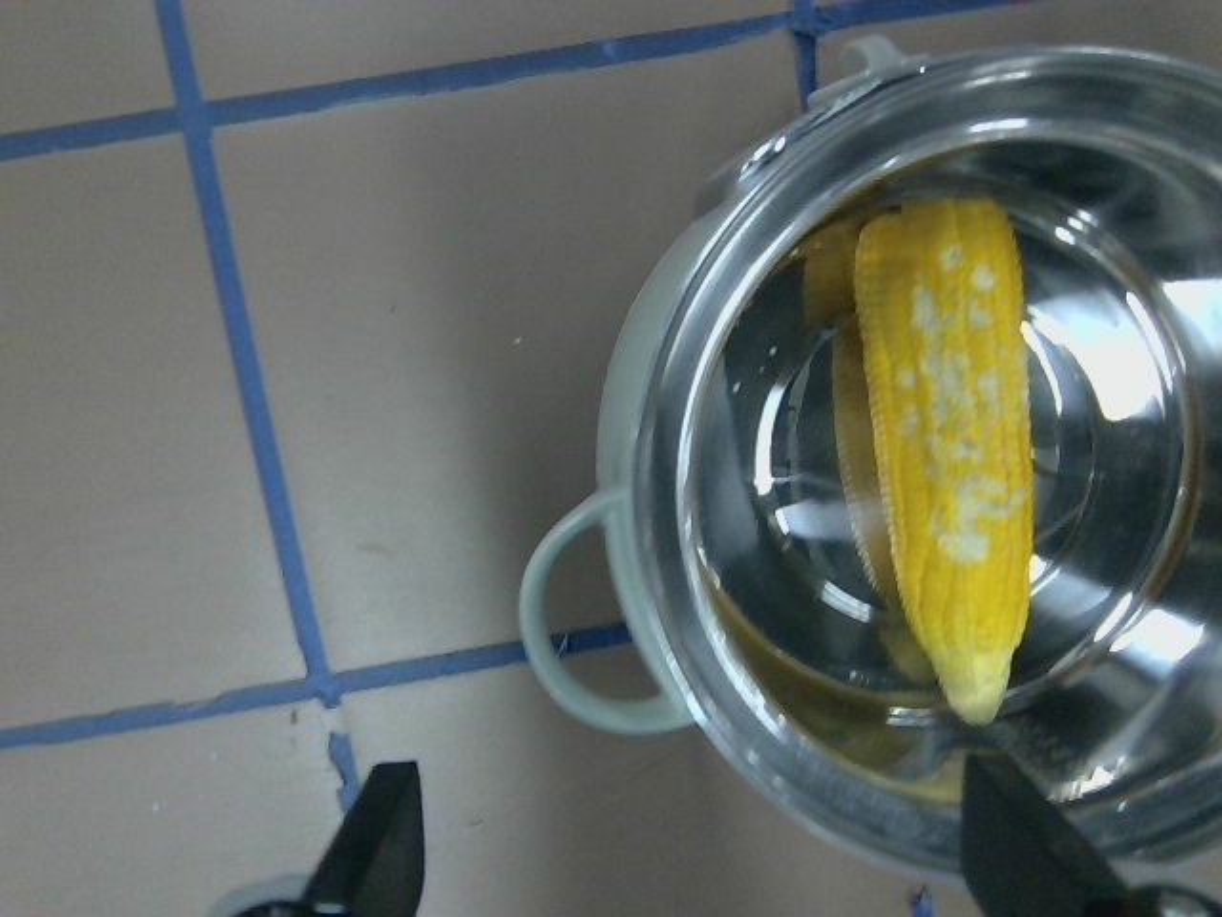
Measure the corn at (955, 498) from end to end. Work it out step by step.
True span ≈ 18.0 cm
Edge pixels: (930, 201), (974, 723)
Span in the image = √((974 − 930)² + (723 − 201)²) = 524 px
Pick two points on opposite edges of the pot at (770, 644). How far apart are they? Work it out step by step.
True span ≈ 23.4 cm
Edge pixels: (870, 44), (870, 854)
Span in the image = 854 − 44 = 810 px
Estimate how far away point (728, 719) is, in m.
0.24
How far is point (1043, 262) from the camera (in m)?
0.32
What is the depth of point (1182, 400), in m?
0.33
